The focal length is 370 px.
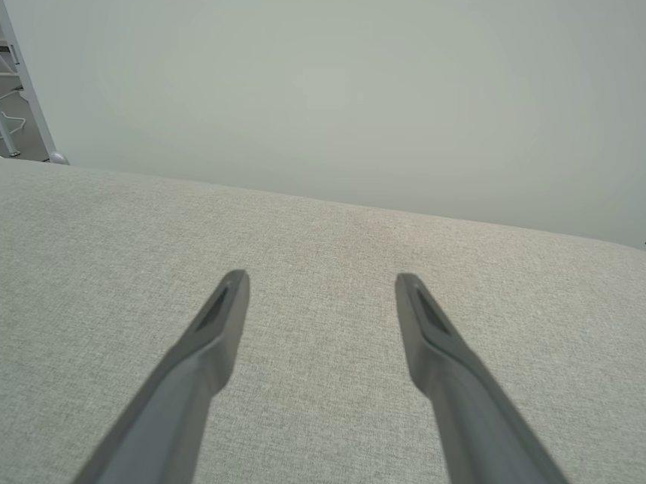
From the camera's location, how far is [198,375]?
0.074 m

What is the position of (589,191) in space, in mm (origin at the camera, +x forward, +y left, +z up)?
(542, -384, 73)

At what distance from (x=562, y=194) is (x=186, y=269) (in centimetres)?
53.7

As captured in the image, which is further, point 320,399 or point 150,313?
point 150,313

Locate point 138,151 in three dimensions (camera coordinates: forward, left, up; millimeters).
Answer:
(682, 347, 171)

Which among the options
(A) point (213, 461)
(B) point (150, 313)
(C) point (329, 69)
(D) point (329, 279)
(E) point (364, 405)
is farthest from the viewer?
(C) point (329, 69)

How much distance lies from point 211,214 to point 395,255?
19.0 cm

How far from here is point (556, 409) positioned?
9.22 inches

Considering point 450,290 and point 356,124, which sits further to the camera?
point 356,124

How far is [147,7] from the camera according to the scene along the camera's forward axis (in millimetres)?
526

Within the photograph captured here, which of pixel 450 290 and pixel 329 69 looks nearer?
pixel 450 290

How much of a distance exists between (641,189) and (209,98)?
25.63 inches

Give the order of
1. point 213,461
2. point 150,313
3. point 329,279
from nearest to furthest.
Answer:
point 213,461 → point 150,313 → point 329,279

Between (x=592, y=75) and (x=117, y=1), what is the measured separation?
0.656 meters

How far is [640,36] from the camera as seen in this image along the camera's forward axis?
42.7 centimetres

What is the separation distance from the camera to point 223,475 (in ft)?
0.614

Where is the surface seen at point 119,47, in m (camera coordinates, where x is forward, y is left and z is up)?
(0.570, 0.323, 0.309)

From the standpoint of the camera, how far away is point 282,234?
35.8 cm

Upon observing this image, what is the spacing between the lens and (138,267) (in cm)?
29.9

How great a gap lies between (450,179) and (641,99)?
24.5 cm

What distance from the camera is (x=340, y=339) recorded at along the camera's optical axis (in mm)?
260

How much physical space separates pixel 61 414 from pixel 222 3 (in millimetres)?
523

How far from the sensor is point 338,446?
20.3 cm
